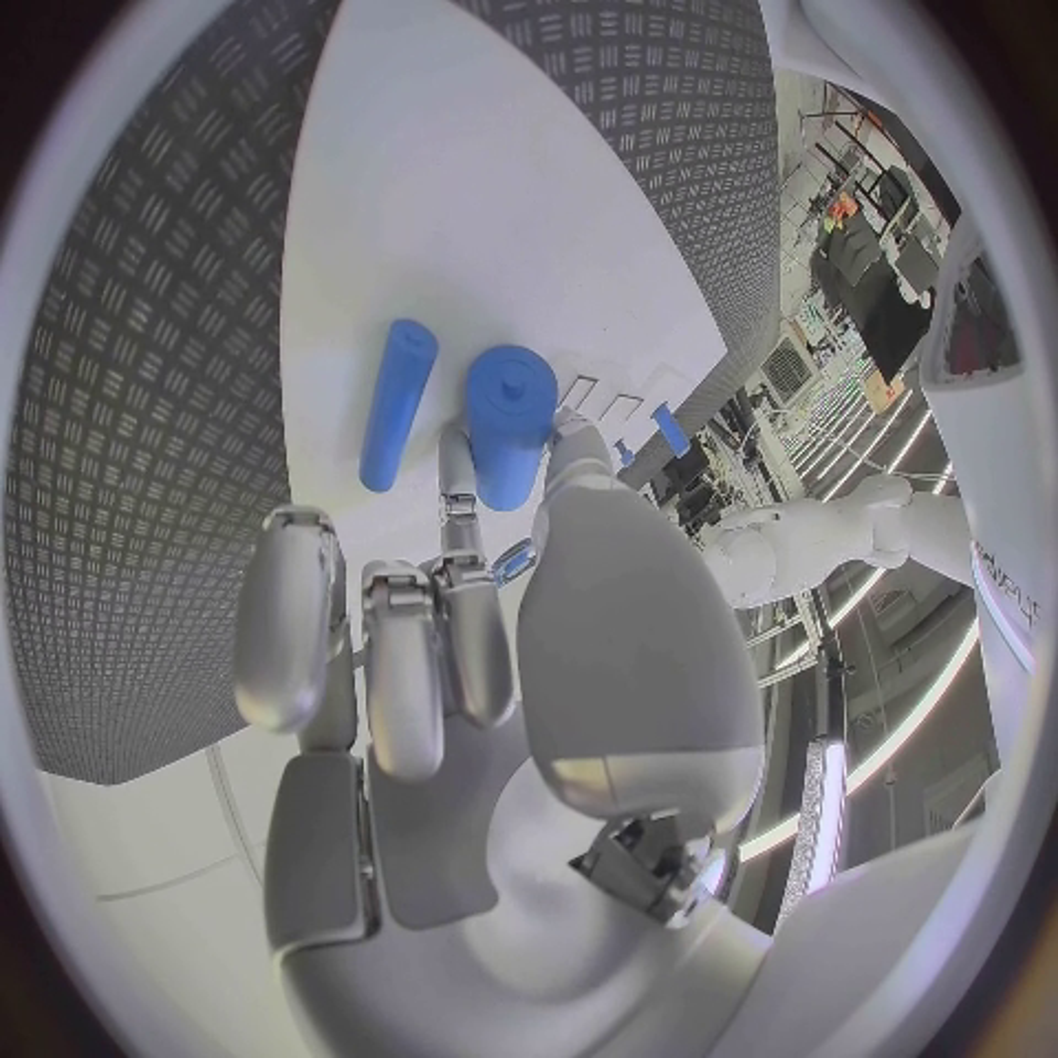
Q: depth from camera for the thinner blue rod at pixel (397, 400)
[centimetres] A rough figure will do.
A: roughly 8 cm
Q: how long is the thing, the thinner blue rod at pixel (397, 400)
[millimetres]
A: roughly 48 mm
